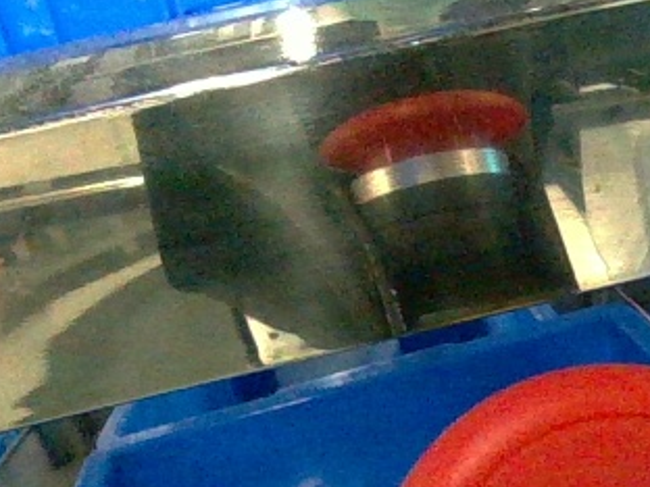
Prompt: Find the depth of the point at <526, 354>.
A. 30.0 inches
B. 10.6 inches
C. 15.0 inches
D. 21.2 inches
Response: D.

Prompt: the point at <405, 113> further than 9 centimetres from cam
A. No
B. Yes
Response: B.

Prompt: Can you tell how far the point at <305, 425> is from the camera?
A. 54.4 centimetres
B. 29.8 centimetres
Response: A.

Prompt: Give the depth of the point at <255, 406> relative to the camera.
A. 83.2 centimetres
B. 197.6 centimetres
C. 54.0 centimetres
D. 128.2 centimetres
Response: C.

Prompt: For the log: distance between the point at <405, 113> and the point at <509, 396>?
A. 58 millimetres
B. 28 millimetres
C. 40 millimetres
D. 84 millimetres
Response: D.

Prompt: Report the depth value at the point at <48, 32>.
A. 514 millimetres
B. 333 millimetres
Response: A.

